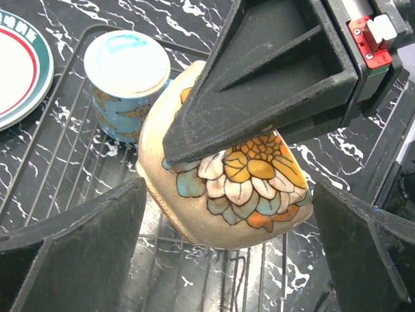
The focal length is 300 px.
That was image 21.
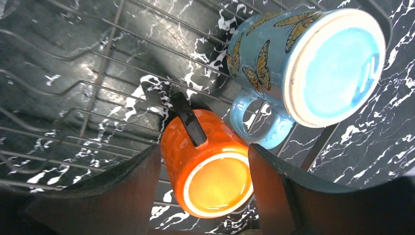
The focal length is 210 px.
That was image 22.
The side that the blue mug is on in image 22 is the right.
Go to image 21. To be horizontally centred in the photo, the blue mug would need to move right.
